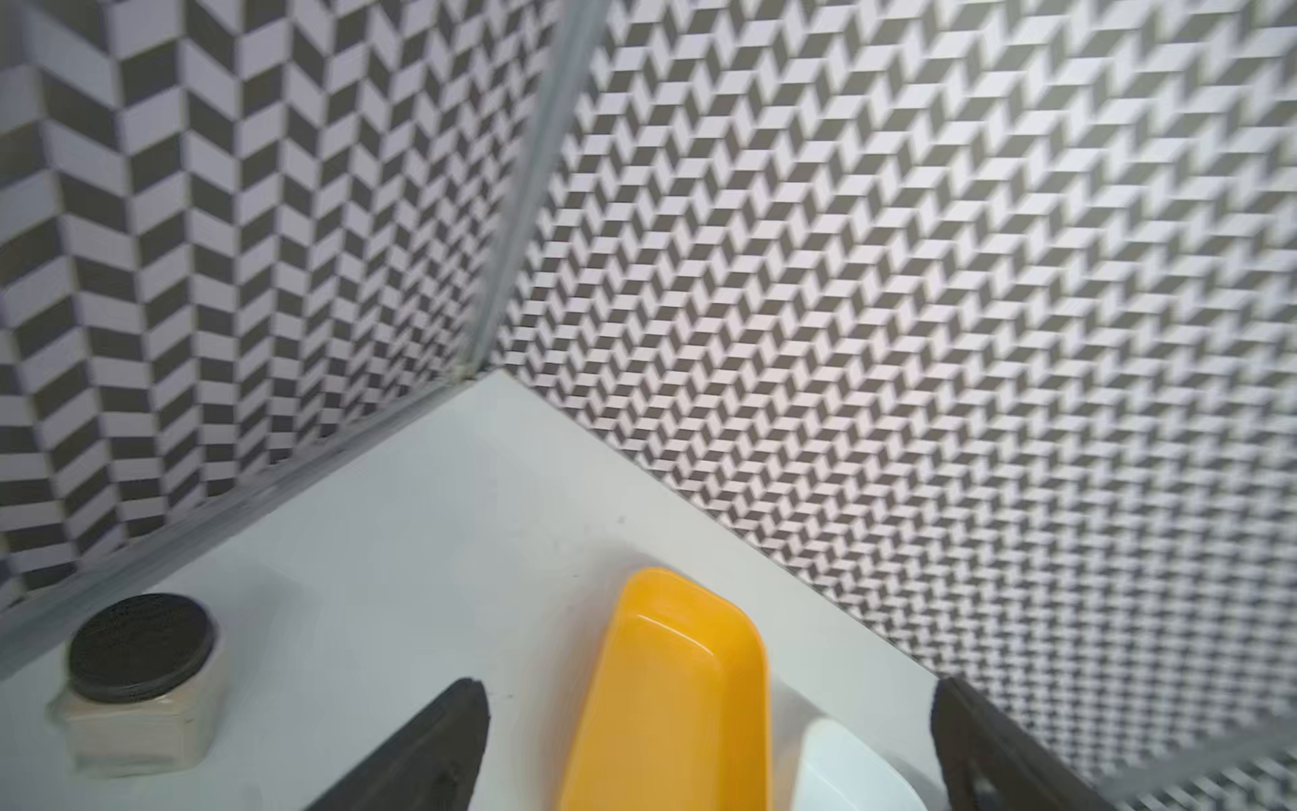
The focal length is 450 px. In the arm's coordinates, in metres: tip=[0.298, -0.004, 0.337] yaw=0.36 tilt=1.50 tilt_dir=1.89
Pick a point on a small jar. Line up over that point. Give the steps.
Small jar: pixel (169, 688)
Going straight down, the gripper lands: below the picture
Offset right in the picture ≈ -0.166 m
Offset up in the picture ≈ 0.090 m
Picture right, in the arm's axes = (cos(yaw), sin(yaw)) = (cos(0.36), sin(0.36)) = (0.936, 0.352)
Picture up, in the arm's axes = (-sin(yaw), cos(yaw)) = (-0.352, 0.936)
Move = offset right * picture right + offset up * picture up = -0.166 * (0.936, 0.352) + 0.090 * (-0.352, 0.936) = (-0.187, 0.026) m
Goal = tip + move = (0.298, -0.004) + (-0.187, 0.026) = (0.111, 0.022) m
Distance to move = sqrt((-0.187)^2 + 0.026^2) = 0.189 m
Lined up to begin with (within 0.02 m)? 0.189 >= 0.02, so no
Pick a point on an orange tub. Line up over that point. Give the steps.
Orange tub: pixel (673, 733)
Going straight down, the gripper lands: below the picture
Offset right in the picture ≈ 0.158 m
Offset up in the picture ≈ 0.176 m
Picture right, in the arm's axes = (cos(yaw), sin(yaw)) = (cos(0.36), sin(0.36)) = (0.936, 0.352)
Picture up, in the arm's axes = (-sin(yaw), cos(yaw)) = (-0.352, 0.936)
Move = offset right * picture right + offset up * picture up = 0.158 * (0.936, 0.352) + 0.176 * (-0.352, 0.936) = (0.086, 0.220) m
Goal = tip + move = (0.298, -0.004) + (0.086, 0.220) = (0.384, 0.216) m
Distance to move = sqrt(0.086^2 + 0.220^2) = 0.236 m
Lined up to begin with (within 0.02 m)? 0.236 >= 0.02, so no
